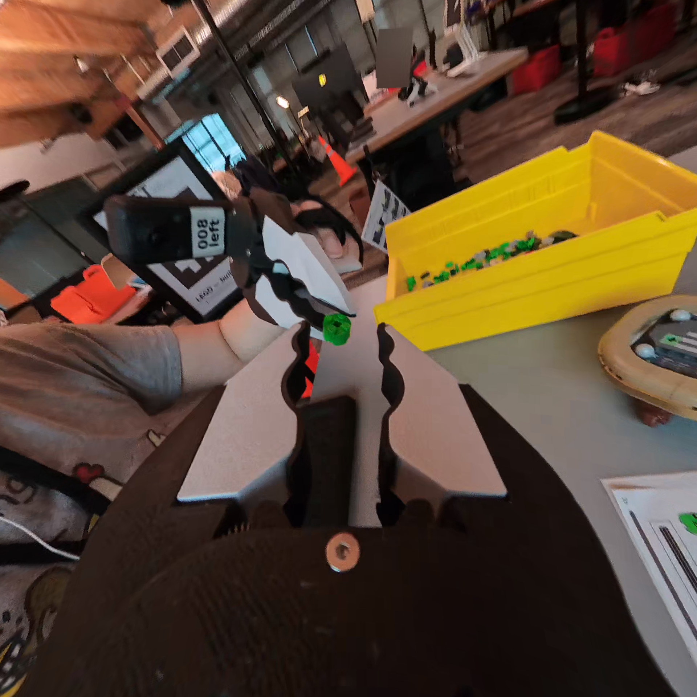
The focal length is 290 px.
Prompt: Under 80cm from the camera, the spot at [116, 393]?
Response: Yes.

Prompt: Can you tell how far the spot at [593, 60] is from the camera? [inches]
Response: Approx. 101.9in.

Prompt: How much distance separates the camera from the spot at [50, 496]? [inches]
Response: Approx. 9.8in.

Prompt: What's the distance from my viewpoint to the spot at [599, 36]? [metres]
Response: Approx. 2.454m.

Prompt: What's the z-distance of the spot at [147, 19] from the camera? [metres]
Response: Approx. 4.562m.

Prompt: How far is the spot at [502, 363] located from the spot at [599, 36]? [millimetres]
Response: Approx. 3904mm.

